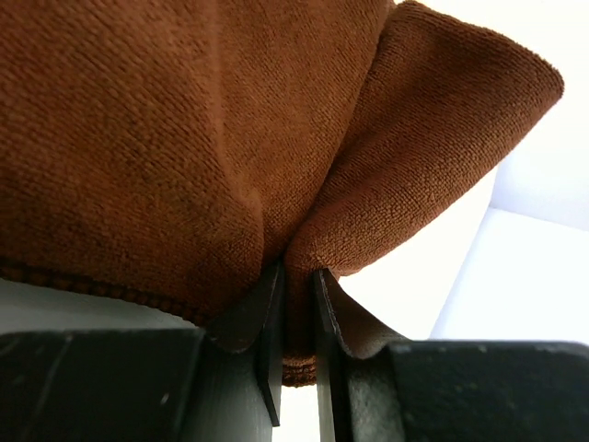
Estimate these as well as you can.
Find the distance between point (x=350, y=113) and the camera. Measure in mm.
It's roughly 153 mm from the lens.
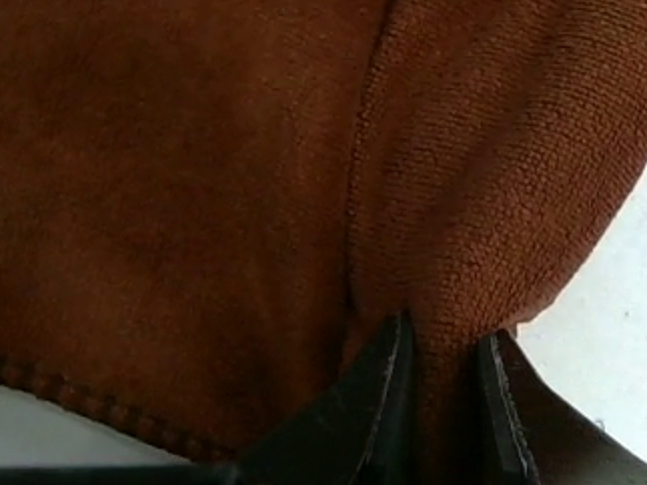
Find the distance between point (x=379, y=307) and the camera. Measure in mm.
It's roughly 152 mm from the lens.
